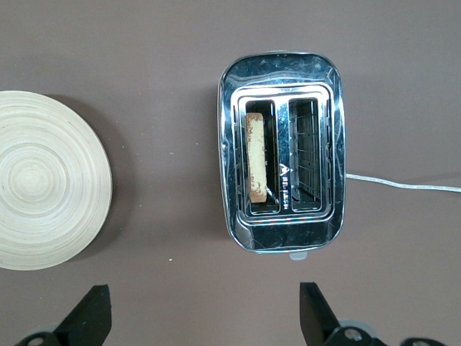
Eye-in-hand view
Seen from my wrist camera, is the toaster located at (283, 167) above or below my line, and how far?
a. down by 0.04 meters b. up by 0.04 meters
b. up by 0.04 meters
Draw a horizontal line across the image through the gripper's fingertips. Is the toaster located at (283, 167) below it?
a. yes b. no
b. no
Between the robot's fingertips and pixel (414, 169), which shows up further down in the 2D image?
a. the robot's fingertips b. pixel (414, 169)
a. the robot's fingertips
